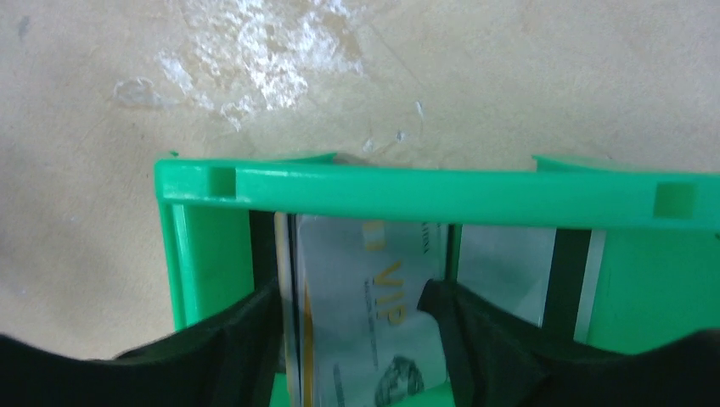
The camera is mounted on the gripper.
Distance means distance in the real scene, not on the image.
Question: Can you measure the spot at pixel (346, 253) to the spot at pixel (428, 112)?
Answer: 7.0 cm.

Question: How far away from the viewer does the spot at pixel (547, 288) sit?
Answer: 13.5 cm.

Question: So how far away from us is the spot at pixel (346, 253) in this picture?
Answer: 10.8 cm.

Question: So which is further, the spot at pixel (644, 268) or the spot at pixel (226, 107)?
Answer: The spot at pixel (226, 107).

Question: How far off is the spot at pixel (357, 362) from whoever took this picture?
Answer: 11.8 cm.

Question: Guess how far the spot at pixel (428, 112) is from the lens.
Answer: 14.6 cm.

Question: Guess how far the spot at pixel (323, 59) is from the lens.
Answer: 14.9 cm.

